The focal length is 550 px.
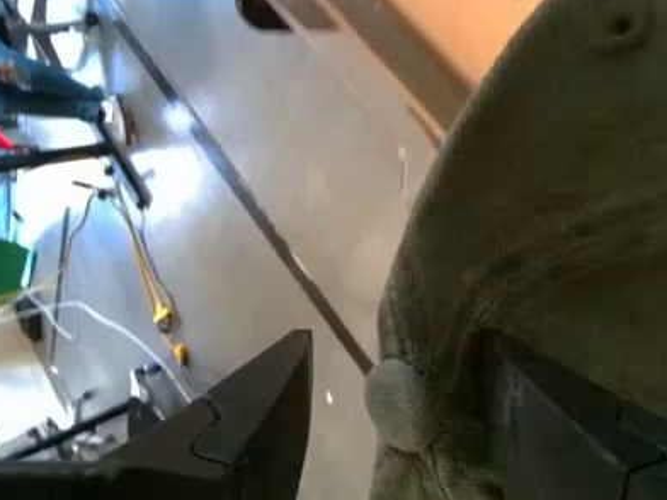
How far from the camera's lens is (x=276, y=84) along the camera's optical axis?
1.792 m

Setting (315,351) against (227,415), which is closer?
(227,415)

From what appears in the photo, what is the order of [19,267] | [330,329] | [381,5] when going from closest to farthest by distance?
[381,5] → [330,329] → [19,267]

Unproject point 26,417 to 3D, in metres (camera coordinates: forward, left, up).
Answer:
(4.403, 2.441, -1.335)

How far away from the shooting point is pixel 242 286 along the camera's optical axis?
226.4cm

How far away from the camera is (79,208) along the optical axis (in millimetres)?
3345

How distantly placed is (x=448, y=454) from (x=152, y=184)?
2683mm

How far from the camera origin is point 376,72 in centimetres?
33.7

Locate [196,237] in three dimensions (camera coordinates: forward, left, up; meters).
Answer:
(2.429, 0.598, 0.055)

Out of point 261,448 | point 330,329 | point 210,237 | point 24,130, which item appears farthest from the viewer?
point 24,130

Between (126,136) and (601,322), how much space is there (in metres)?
2.830

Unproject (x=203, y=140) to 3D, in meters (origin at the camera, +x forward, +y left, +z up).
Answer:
(2.195, 0.513, 0.433)

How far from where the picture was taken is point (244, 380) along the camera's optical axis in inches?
3.13

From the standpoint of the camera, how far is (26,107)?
246.4 cm

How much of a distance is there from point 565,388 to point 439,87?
271 mm

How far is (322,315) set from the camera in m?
1.934

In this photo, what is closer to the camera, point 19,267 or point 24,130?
point 24,130

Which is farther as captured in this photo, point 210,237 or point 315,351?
point 210,237

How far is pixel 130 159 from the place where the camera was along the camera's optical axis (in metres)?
2.713

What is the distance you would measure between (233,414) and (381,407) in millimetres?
41

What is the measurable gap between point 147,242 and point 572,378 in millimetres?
2911

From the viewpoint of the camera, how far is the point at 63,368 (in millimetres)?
4494

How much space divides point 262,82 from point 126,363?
2.302 m
